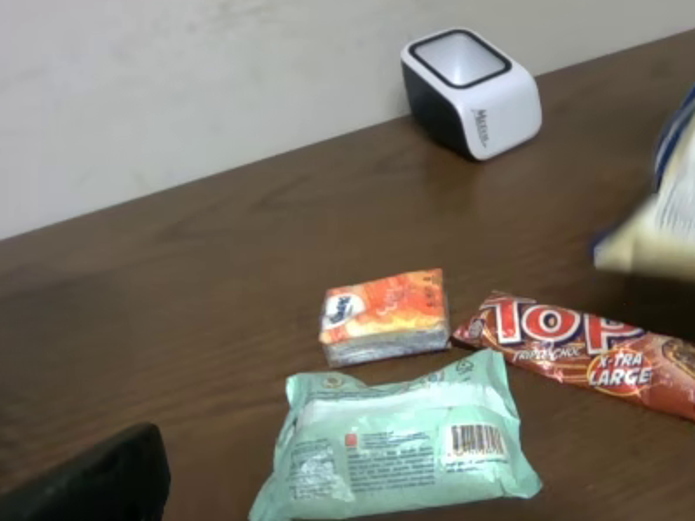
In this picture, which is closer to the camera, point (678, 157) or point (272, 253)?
point (678, 157)

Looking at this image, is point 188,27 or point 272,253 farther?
point 188,27

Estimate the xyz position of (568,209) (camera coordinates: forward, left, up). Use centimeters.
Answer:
(40.9, -16.7, 3.8)

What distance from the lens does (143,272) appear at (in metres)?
0.483

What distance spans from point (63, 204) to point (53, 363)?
234 mm

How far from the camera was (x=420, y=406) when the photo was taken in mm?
265

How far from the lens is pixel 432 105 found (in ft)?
1.693

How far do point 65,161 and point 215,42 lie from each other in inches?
7.13

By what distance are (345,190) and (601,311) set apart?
0.863ft

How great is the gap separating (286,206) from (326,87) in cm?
15.5

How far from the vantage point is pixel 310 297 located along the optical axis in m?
0.401

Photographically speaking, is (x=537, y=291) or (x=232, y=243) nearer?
(x=537, y=291)

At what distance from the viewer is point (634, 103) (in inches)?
20.65

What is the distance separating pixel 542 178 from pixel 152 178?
15.18 inches

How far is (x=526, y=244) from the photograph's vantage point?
1.268 ft

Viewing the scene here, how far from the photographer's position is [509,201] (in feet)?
1.435

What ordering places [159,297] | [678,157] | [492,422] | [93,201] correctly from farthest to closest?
[93,201] → [159,297] → [492,422] → [678,157]

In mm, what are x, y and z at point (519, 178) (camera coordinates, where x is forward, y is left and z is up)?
(461, -145, 69)

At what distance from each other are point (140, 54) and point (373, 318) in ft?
1.206

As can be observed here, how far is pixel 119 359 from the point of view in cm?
39.8

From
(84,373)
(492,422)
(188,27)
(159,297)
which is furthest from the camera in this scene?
(188,27)

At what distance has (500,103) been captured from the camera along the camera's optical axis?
0.477 meters

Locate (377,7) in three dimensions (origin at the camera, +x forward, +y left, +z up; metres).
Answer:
(0.562, -0.031, 0.252)
